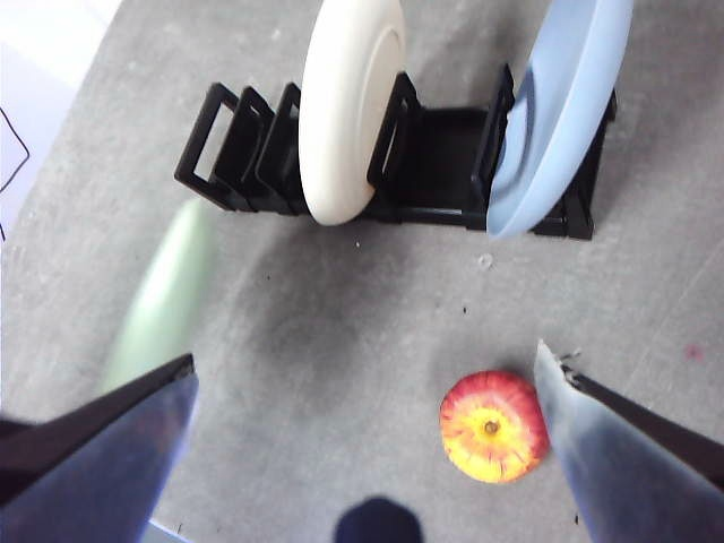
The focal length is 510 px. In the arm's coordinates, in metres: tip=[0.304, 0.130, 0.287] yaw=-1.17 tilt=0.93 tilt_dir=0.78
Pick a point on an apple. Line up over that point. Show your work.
Apple: at (489, 425)
Where the gripper would land: (525, 463)
Gap right in the picture ≈ -0.018 m
Gap up in the picture ≈ 0.022 m
Picture right, in the arm's axes = (cos(yaw), sin(yaw)) = (cos(-1.17), sin(-1.17)) = (0.390, -0.921)
Picture up, in the arm's axes = (-sin(yaw), cos(yaw)) = (0.921, 0.390)
Move = gap right × picture right + gap up × picture up = -0.018 × (0.390, -0.921) + 0.022 × (0.921, 0.390) = (0.013, 0.025) m
New position = tip + move = (0.304, 0.130) + (0.013, 0.025) = (0.317, 0.155) m
Distance to move = √(0.013² + 0.025²) = 0.028 m
Lined up to begin with (within 0.02 m)? 0.028 ≥ 0.02, so no
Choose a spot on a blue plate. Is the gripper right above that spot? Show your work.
Blue plate: at (560, 113)
Where the gripper would land: (525, 463)
Gap right in the picture ≈ 0.057 m
Gap up in the picture ≈ 0.148 m
Picture right, in the arm's axes = (cos(yaw), sin(yaw)) = (cos(-1.17), sin(-1.17)) = (0.390, -0.921)
Picture up, in the arm's axes = (-sin(yaw), cos(yaw)) = (0.921, 0.390)
Move = gap right × picture right + gap up × picture up = 0.057 × (0.390, -0.921) + 0.148 × (0.921, 0.390) = (0.159, 0.005) m
New position = tip + move = (0.304, 0.130) + (0.159, 0.005) = (0.463, 0.135) m
Distance to move = √(0.159² + 0.005²) = 0.159 m
Lined up (within 0.02 m)? 0.159 ≥ 0.02, so no
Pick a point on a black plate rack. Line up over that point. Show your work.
Black plate rack: at (441, 170)
Where the gripper would land: (525, 463)
Gap right in the picture ≈ -0.046 m
Gap up in the picture ≈ 0.251 m
Picture right, in the arm's axes = (cos(yaw), sin(yaw)) = (cos(-1.17), sin(-1.17)) = (0.390, -0.921)
Picture up, in the arm's axes = (-sin(yaw), cos(yaw)) = (0.921, 0.390)
Move = gap right × picture right + gap up × picture up = -0.046 × (0.390, -0.921) + 0.251 × (0.921, 0.390) = (0.213, 0.140) m
New position = tip + move = (0.304, 0.130) + (0.213, 0.140) = (0.517, 0.270) m
Distance to move = √(0.213² + 0.140²) = 0.255 m
Lined up to begin with (within 0.02 m)? 0.255 ≥ 0.02, so no
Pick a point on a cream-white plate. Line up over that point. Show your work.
Cream-white plate: at (348, 102)
Where the gripper would land: (525, 463)
Gap right in the picture ≈ -0.069 m
Gap up in the picture ≈ 0.218 m
Picture right, in the arm's axes = (cos(yaw), sin(yaw)) = (cos(-1.17), sin(-1.17)) = (0.390, -0.921)
Picture up, in the arm's axes = (-sin(yaw), cos(yaw)) = (0.921, 0.390)
Move = gap right × picture right + gap up × picture up = -0.069 × (0.390, -0.921) + 0.218 × (0.921, 0.390) = (0.174, 0.149) m
New position = tip + move = (0.304, 0.130) + (0.174, 0.149) = (0.478, 0.279) m
Distance to move = √(0.174² + 0.149²) = 0.229 m
Lined up to begin with (within 0.02 m)? 0.229 ≥ 0.02, so no
